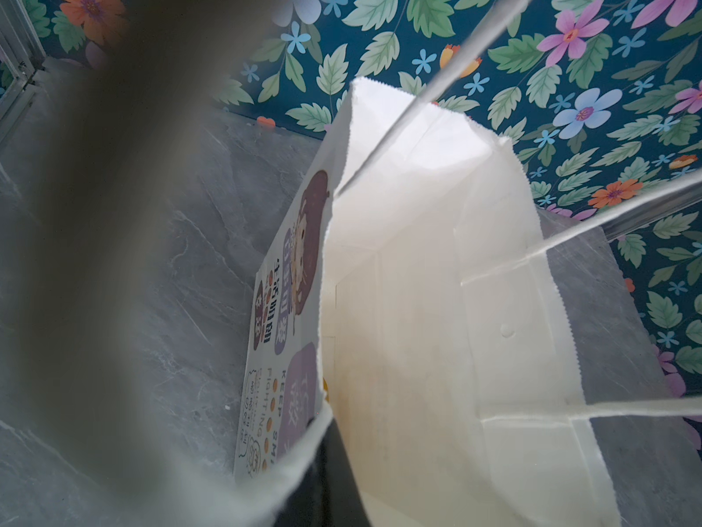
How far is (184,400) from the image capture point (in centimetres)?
29.3

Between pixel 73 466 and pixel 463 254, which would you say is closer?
pixel 463 254

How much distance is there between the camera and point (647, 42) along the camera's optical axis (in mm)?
442

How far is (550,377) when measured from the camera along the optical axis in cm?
15.0

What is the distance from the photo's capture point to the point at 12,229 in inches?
11.33

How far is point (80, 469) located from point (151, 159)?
13.43 inches

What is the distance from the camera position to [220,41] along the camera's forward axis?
40.4 centimetres

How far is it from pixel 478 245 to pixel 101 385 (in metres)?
0.359

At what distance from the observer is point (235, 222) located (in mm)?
395

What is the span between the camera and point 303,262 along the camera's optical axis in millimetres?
136

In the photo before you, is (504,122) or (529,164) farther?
(529,164)

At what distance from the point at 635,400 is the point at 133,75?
98.0cm

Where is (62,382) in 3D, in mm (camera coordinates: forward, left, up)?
(258, 280, -108)

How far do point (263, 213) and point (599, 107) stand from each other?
0.568 metres

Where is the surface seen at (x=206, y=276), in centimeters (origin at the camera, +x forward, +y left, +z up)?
(35.1, 18.1, -1.5)

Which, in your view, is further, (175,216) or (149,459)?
(175,216)

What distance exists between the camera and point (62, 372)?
260 mm
